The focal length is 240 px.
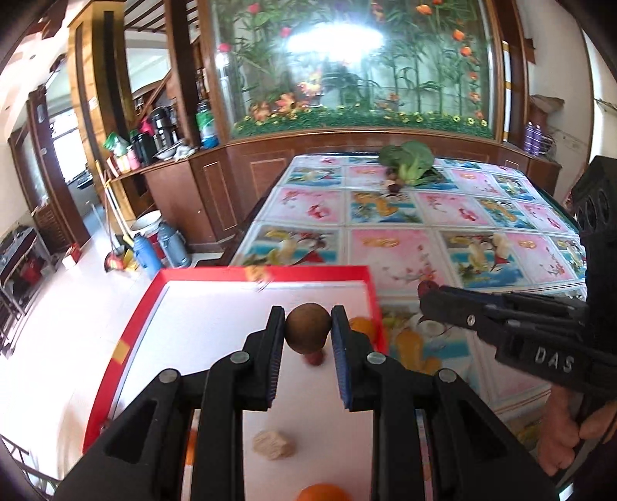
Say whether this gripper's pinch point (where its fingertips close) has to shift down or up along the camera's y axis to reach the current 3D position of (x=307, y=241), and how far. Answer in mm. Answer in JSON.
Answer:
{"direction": "up", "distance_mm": 54}

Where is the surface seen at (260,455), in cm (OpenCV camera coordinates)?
(-3.0, 13.1, 11.1)

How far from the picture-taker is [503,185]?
0.450 meters

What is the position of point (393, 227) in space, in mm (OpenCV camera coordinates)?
(135, -41, 346)

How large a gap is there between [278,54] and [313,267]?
51.97 inches

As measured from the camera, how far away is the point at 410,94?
40.38 inches

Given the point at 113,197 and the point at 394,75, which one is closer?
the point at 394,75

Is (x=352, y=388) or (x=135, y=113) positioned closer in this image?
(x=352, y=388)

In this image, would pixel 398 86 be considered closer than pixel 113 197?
Yes

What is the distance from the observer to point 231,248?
0.341 m

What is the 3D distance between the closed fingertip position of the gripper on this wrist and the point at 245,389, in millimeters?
66

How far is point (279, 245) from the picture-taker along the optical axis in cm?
33.0

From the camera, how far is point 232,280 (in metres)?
0.259

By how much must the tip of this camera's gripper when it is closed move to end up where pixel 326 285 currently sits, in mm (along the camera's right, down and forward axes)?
(21, -1, 120)

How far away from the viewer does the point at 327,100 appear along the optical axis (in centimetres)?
110.8

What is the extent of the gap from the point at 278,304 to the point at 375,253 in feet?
0.485

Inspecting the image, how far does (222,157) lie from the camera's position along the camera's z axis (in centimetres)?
126.8

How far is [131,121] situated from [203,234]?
1.181 meters

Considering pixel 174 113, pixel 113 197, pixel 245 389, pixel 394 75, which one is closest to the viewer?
pixel 245 389

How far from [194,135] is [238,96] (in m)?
0.353

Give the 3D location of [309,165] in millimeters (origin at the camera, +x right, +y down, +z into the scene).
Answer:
(10, -231, 590)

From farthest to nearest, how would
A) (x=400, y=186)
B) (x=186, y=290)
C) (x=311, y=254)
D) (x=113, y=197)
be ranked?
(x=113, y=197)
(x=400, y=186)
(x=311, y=254)
(x=186, y=290)

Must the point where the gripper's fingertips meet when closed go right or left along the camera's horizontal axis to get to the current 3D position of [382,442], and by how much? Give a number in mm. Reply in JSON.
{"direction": "right", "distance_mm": 20}

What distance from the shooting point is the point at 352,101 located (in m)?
1.104

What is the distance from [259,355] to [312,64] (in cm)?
138.7

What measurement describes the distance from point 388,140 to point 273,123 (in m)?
0.643

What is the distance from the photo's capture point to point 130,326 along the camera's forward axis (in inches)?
7.72
